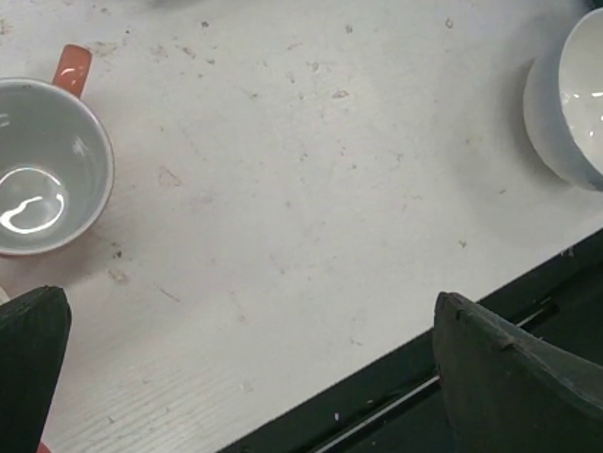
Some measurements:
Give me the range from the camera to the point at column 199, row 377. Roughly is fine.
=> 33 centimeters
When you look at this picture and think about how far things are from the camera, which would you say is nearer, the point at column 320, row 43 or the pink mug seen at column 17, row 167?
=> the pink mug seen at column 17, row 167
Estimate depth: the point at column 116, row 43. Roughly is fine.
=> 34 centimeters
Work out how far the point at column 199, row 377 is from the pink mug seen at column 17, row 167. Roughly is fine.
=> 14 centimeters
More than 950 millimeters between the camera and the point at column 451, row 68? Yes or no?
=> no
